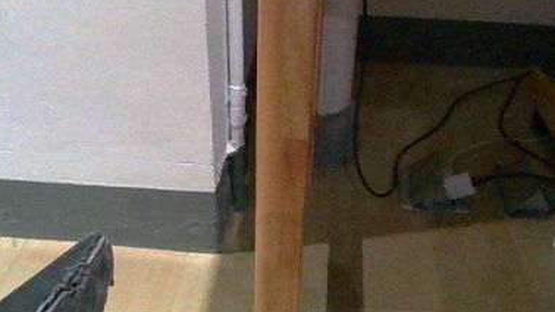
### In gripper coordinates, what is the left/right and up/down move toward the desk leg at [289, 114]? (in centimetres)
1.0 centimetres to the left, then 12.4 centimetres down.

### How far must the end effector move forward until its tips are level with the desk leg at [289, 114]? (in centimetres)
28.9 centimetres.

